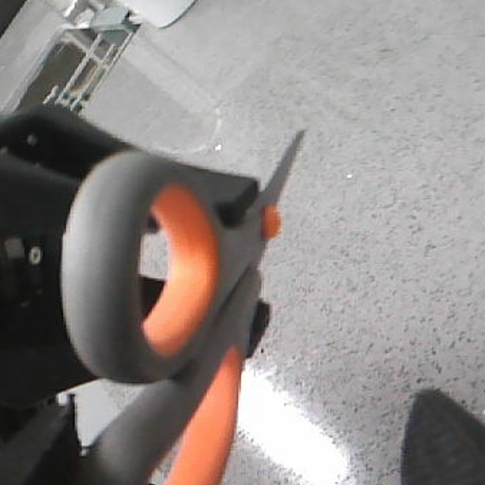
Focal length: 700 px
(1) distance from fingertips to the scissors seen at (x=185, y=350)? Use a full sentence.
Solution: Distance from the claw tips to the scissors seen at (x=185, y=350) is estimated at 0.8 in.
